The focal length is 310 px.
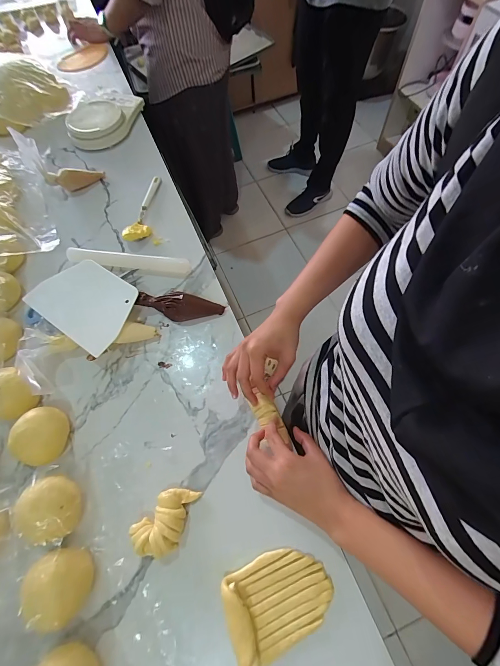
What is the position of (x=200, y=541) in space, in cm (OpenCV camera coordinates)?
(-6.1, 25.6, 38.0)

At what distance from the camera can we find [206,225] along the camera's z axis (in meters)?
1.630

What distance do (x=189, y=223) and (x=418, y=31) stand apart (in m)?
1.512

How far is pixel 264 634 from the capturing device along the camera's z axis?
0.337 metres

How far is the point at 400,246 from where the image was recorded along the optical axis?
21.5 cm

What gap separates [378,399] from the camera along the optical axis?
0.222m

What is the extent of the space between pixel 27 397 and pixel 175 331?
0.757 feet

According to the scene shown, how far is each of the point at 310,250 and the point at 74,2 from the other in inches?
55.59

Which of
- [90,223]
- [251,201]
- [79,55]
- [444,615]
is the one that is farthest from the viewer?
[251,201]

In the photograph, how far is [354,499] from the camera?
1.099ft

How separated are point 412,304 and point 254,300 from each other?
49.82 inches

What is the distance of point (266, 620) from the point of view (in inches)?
13.51

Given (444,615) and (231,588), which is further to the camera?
(231,588)

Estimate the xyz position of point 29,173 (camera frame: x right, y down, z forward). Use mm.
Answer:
(-476, -345, 675)

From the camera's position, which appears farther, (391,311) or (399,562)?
(399,562)

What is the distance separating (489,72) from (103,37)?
1.206 metres

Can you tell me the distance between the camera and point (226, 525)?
0.387 m

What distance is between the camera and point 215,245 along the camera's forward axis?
1597 millimetres

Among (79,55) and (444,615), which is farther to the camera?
(79,55)

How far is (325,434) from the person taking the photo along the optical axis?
1.225 ft

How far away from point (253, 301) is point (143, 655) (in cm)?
122.2

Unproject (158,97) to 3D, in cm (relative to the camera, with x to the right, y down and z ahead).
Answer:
(-31.2, -79.8, 106.7)

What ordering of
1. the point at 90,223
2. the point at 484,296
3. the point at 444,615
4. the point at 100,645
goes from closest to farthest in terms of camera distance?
the point at 484,296 < the point at 444,615 < the point at 100,645 < the point at 90,223
